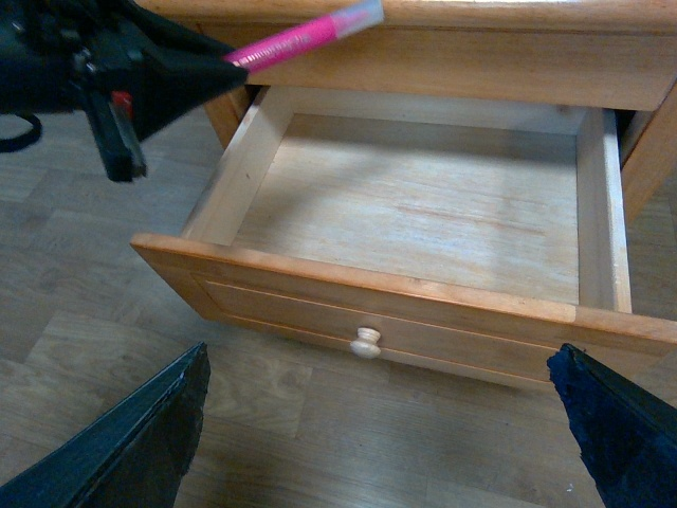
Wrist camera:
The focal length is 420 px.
Between the open drawer at column 423, row 300 and pixel column 302, row 449, which is further from where the shot was taken?
=> pixel column 302, row 449
Tell me how far it is between the open drawer at column 423, row 300 and pixel column 553, row 75. In millimetres, please. Digits only.
=> 201
What's the range from the camera to pixel column 252, row 370? In millimetres, please. Digits only.
=> 666
